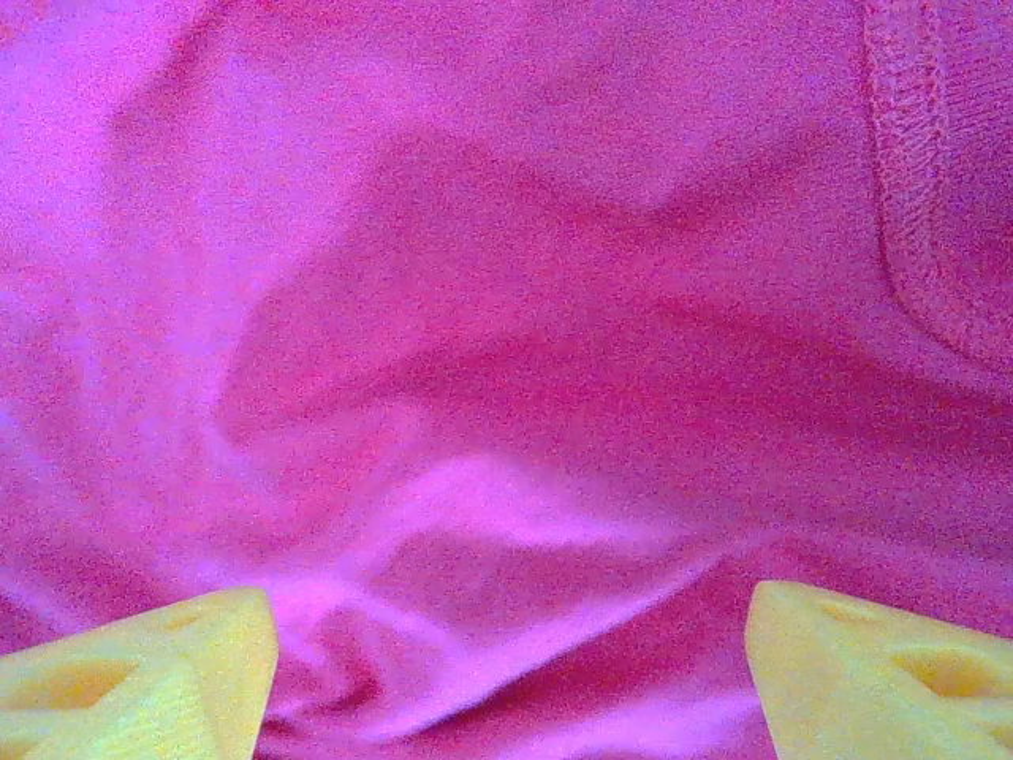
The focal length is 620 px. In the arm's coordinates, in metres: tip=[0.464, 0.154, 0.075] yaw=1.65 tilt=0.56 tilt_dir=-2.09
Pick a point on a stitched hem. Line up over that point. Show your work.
Stitched hem: at (910, 176)
Spot straight below the gripper: (628, 492)
Error right in the picture ≈ 0.051 m
Error up in the picture ≈ 0.068 m
Picture right, in the arm's axes = (cos(yaw), sin(yaw)) = (cos(1.65), sin(1.65)) = (-0.079, 0.997)
Picture up, in the arm's axes = (-sin(yaw), cos(yaw)) = (-0.997, -0.079)
Move = error right × picture right + error up × picture up = 0.051 × (-0.079, 0.997) + 0.068 × (-0.997, -0.079) = (-0.072, 0.045) m
Target = tip + move = (0.464, 0.154) + (-0.072, 0.045) = (0.392, 0.199) m
Length of the move = √((-0.072)² + 0.045²) = 0.085 m
Lined up to begin with (within 0.02 m)? 0.085 ≥ 0.02, so no
